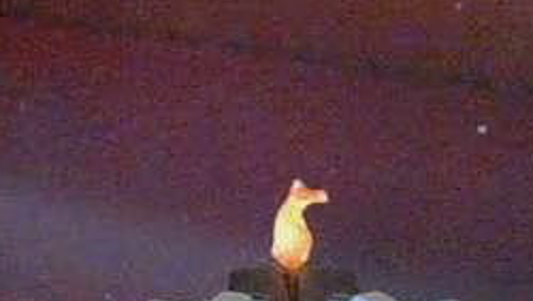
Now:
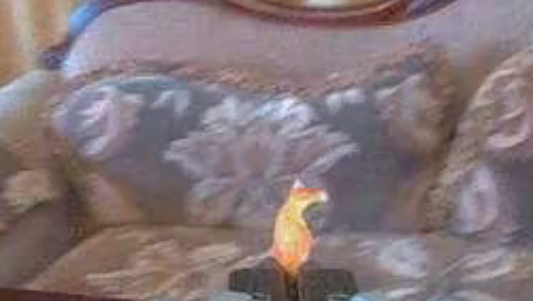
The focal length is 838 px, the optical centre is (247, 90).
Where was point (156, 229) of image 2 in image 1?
out of view
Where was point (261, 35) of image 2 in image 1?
out of view
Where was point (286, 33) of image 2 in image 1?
out of view
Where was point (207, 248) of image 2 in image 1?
out of view
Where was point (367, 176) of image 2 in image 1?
out of view
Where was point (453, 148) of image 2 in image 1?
out of view
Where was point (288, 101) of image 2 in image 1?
out of view
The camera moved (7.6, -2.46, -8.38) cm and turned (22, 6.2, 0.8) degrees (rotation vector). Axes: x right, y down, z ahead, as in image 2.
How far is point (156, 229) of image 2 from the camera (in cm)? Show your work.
Match in image 1: out of view, so can't triangulate
Estimated depth: about 142.3 cm
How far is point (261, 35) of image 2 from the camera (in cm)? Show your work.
Match in image 1: out of view, so can't triangulate
Estimated depth: about 159.8 cm
